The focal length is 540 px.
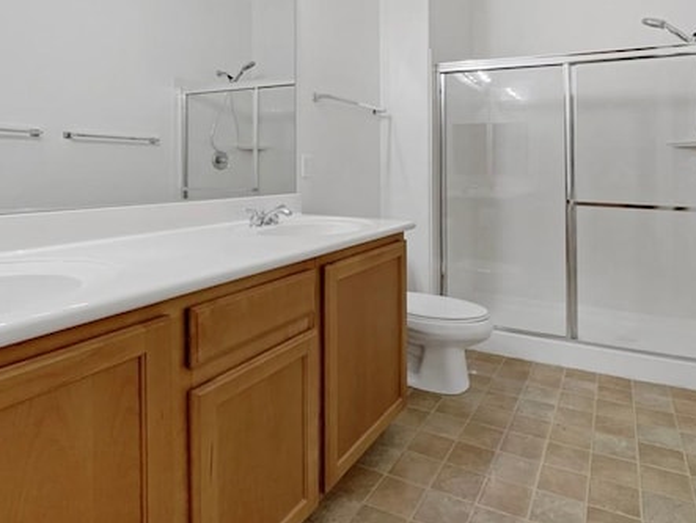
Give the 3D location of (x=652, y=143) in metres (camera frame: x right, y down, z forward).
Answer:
(1.72, -0.66, 2.99)

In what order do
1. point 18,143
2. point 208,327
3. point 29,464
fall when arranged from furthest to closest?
1. point 18,143
2. point 208,327
3. point 29,464

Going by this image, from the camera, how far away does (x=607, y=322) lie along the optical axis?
3.09 metres

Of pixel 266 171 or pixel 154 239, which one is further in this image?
pixel 266 171

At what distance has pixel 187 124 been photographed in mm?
1779

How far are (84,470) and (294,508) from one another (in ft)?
2.22

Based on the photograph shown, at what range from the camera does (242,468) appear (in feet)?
3.73

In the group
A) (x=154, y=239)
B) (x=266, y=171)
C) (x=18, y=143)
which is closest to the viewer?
(x=18, y=143)

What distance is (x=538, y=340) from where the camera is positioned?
2.91 m

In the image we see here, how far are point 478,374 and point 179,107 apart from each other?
73.4 inches

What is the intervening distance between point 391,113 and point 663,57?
1380mm

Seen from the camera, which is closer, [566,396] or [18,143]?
[18,143]

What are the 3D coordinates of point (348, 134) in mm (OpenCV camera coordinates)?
(5, -636, 2765)

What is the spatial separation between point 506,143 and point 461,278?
2.89 ft

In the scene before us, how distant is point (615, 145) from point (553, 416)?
1.75m

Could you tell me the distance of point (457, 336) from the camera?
2.31 meters

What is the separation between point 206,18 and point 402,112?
4.71 ft

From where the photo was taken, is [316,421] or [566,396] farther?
[566,396]

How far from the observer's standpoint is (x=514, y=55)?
3.54 meters

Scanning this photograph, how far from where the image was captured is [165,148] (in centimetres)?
171

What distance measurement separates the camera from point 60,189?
1.41 metres

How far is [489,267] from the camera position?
11.4ft

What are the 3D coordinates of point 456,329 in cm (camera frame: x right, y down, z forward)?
(48, 30, 231)
